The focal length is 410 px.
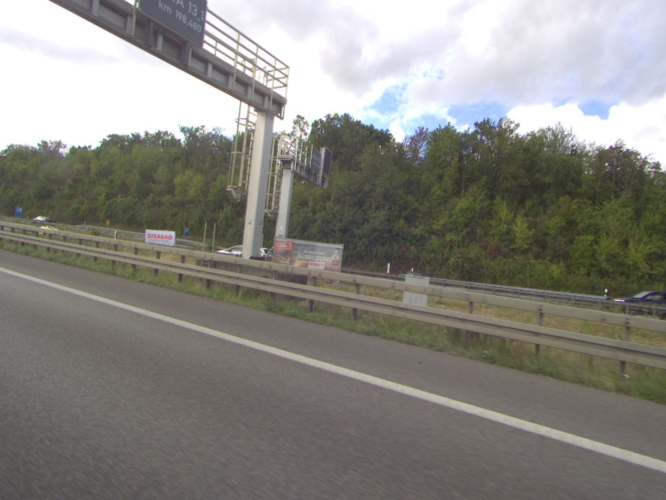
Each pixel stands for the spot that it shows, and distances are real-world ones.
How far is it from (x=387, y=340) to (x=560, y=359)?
342 cm

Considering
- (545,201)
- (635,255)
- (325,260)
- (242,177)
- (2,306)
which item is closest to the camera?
(2,306)

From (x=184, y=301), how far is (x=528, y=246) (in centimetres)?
5202

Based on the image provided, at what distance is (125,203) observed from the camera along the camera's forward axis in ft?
255

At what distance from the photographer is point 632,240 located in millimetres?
50110

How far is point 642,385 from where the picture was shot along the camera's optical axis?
20.2 ft

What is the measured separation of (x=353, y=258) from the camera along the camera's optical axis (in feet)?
184

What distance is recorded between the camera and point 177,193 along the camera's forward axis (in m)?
77.2

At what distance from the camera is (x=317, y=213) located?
63.1m

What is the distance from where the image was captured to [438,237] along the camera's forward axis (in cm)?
5555

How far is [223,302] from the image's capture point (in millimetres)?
10911

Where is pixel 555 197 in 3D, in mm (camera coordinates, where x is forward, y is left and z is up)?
(63046, -34962, 8009)

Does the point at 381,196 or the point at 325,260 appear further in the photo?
the point at 381,196

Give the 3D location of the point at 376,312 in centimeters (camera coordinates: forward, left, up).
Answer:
(885, -94, -130)

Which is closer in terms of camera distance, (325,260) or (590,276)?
(325,260)

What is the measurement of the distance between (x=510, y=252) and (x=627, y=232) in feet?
54.4

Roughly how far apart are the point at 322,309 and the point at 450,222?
160 ft

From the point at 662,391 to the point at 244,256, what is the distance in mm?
11409

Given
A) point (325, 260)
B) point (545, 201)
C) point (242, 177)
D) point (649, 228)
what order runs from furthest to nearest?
point (545, 201) > point (649, 228) > point (325, 260) > point (242, 177)

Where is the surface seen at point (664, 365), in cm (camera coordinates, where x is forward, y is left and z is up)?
(600, -510, -170)

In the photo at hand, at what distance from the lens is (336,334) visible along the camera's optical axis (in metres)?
8.27

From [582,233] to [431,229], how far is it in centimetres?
2096

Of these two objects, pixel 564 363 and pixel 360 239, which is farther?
pixel 360 239
